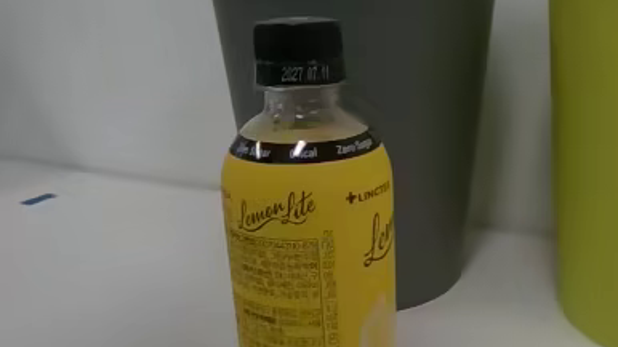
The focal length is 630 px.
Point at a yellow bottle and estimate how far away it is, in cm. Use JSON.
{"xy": [308, 207], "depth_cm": 20.4}
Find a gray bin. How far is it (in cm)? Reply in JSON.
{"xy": [417, 58], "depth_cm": 37.1}
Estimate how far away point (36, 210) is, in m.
0.662
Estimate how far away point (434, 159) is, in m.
0.409
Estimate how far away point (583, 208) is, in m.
0.380
